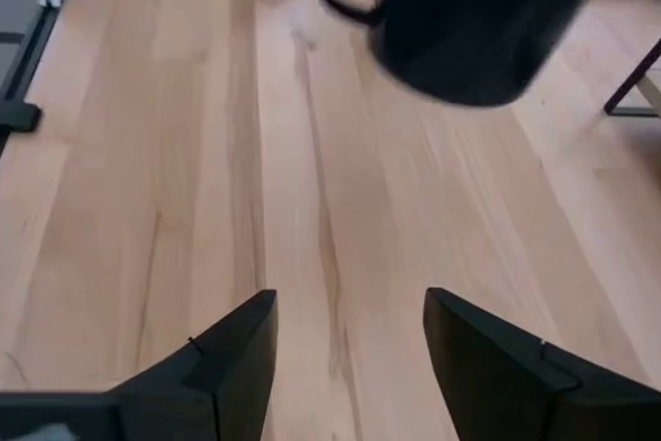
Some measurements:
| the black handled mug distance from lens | 174 millimetres |
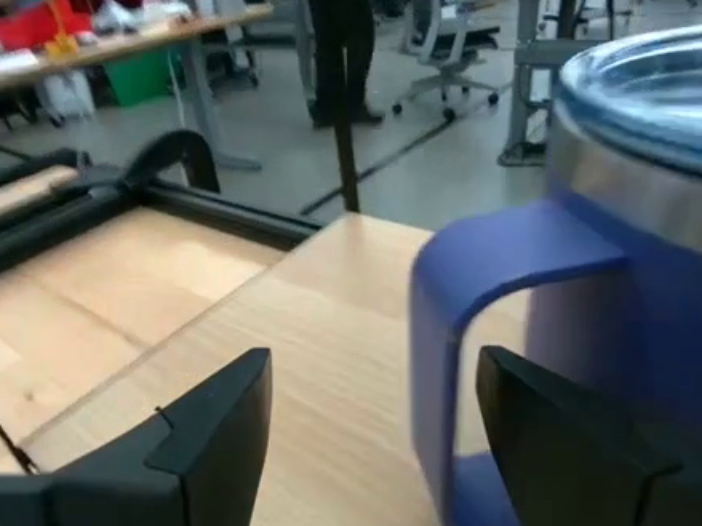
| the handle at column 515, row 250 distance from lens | 92 millimetres |
